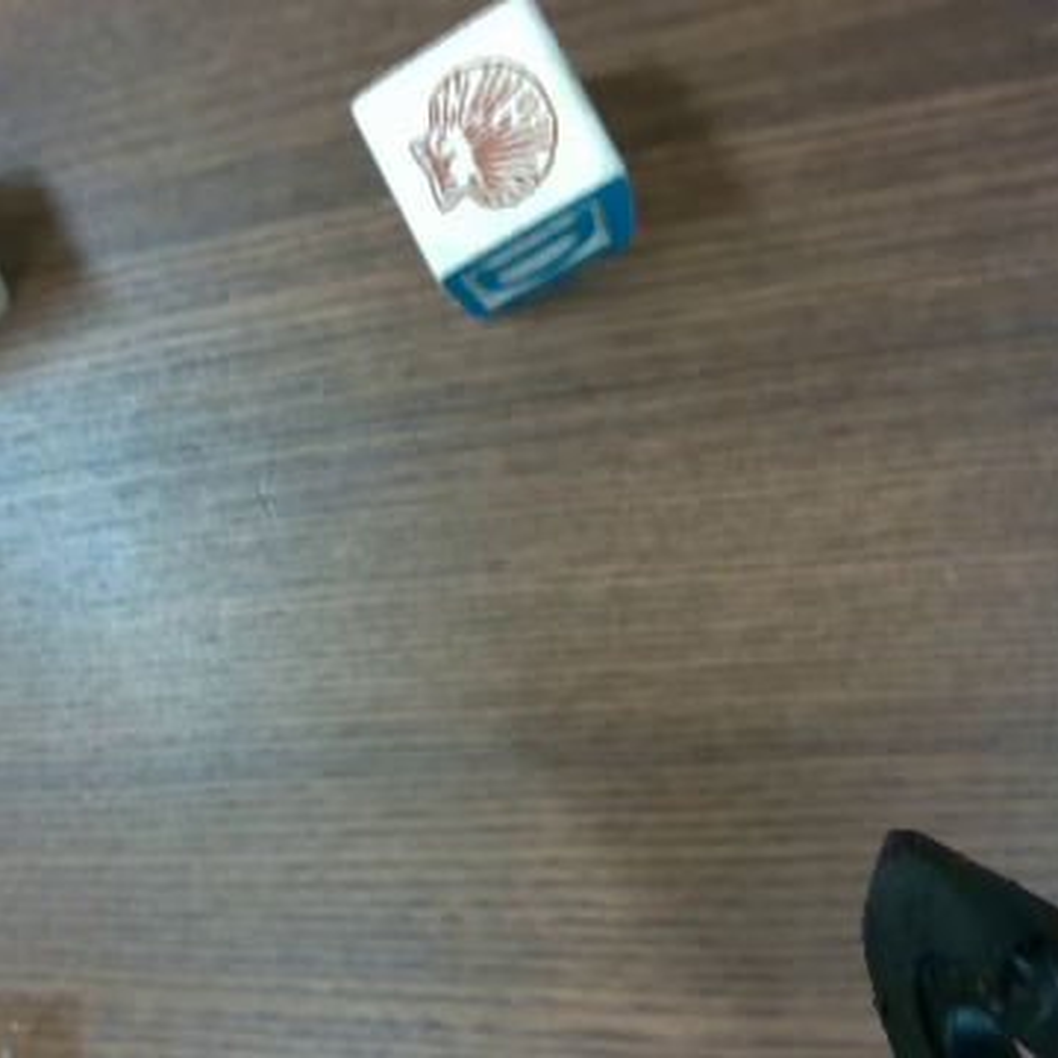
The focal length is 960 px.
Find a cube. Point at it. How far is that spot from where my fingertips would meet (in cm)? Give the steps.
Where the fingertips would meet: pixel (406, 875), depth ≈ 9.5 cm
Cube: pixel (480, 121), depth ≈ 13.4 cm
Forward = object depth - fingertip depth = 13.4 - 9.5 = 3.9 cm
Right of the fingertips ≈ 1.0 cm
Down from the fingertips ≈ -9.1 cm
Distance = sqrt(forward^2 + right^2 + down^2) = sqrt(3.9^2 + 1.0^2 + (-9.1)^2) = 10.0 cm
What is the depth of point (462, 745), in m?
0.165
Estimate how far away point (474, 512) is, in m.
0.165
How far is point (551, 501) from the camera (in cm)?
16.1
